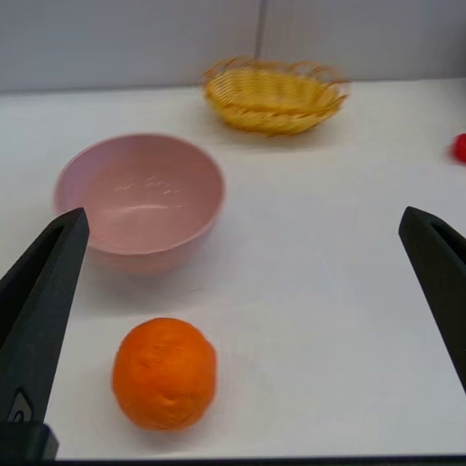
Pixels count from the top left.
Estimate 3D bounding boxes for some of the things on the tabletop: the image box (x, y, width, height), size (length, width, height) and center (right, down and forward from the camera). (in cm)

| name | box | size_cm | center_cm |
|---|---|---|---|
| orange fruit | [112, 318, 105, 113] | [6.6, 6.4, 7.3] | [-4.6, 10.7, 29.3] |
| pink bowl | [54, 134, 171, 140] | [15.6, 14.0, 7.5] | [-7.9, -1.8, 39.3] |

